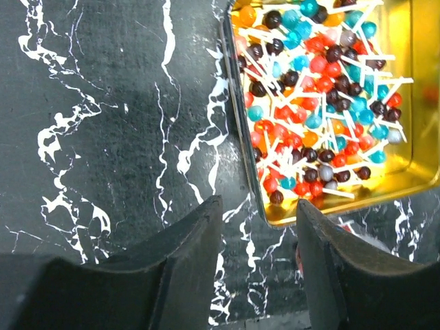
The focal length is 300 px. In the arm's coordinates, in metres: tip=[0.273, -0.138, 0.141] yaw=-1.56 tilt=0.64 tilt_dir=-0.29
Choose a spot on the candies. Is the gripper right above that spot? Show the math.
Candies: at (313, 103)
Where the gripper would land: (230, 151)
Gap right in the image ≈ 0.069 m
Gap up in the image ≈ 0.042 m
Image right, in the arm's axes = (cos(yaw), sin(yaw)) = (cos(-1.56), sin(-1.56)) = (0.011, -1.000)
Image up, in the arm's axes = (-sin(yaw), cos(yaw)) = (1.000, 0.011)
Move = gap right × image right + gap up × image up = 0.069 × (0.011, -1.000) + 0.042 × (1.000, 0.011) = (0.043, -0.069) m
Target = tip + move = (0.273, -0.138) + (0.043, -0.069) = (0.316, -0.207) m
Distance to move = √(0.043² + (-0.069)²) = 0.081 m
Lined up (within 0.02 m)? 0.081 ≥ 0.02, so no
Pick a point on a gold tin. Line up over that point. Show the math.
Gold tin: at (430, 103)
Where the gripper would land: (230, 151)
Gap right in the image ≈ 0.170 m
Gap up in the image ≈ 0.043 m
Image right, in the arm's axes = (cos(yaw), sin(yaw)) = (cos(-1.56), sin(-1.56)) = (0.011, -1.000)
Image up, in the arm's axes = (-sin(yaw), cos(yaw)) = (1.000, 0.011)
Move = gap right × image right + gap up × image up = 0.170 × (0.011, -1.000) + 0.043 × (1.000, 0.011) = (0.045, -0.170) m
Target = tip + move = (0.273, -0.138) + (0.045, -0.170) = (0.318, -0.308) m
Distance to move = √(0.045² + (-0.170)²) = 0.176 m
Lined up before the move (within 0.02 m)? 0.176 ≥ 0.02, so no
